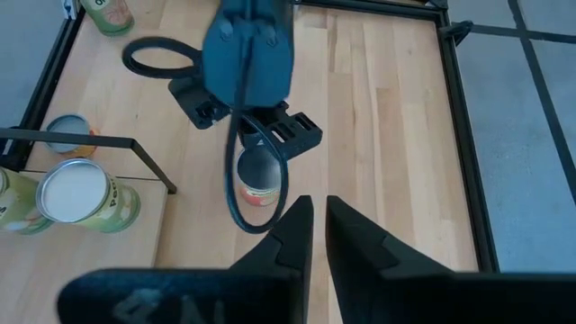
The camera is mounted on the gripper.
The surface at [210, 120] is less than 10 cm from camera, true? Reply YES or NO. NO
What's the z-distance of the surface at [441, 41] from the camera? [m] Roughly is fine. 0.61
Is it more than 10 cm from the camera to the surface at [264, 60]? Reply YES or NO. YES
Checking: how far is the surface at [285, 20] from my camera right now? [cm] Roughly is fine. 18
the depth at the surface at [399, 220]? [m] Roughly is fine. 0.47
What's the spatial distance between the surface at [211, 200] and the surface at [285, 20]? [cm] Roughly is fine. 33
